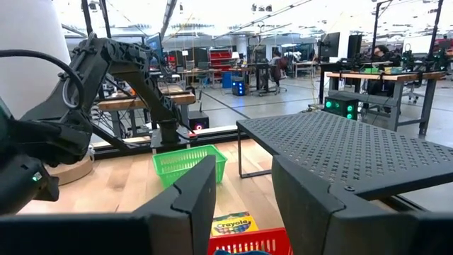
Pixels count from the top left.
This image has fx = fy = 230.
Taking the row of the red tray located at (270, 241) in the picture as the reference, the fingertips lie above it.
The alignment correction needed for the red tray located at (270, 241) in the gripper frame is 44 millimeters to the right and 177 millimeters down.
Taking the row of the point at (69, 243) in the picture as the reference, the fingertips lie above it.
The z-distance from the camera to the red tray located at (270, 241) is 284 millimeters.
